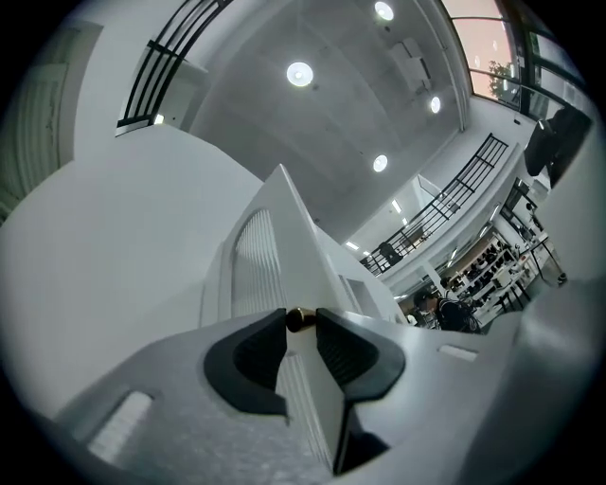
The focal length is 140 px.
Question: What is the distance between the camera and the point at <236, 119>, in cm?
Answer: ~304.1 cm.

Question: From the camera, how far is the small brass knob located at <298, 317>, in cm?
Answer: ~10.7 cm.

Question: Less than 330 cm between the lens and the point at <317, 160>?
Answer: No.

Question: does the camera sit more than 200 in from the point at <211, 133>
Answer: No.

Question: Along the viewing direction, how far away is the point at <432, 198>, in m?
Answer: ~4.514 m.

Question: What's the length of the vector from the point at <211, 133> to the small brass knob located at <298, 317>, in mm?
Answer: ~4977 mm.

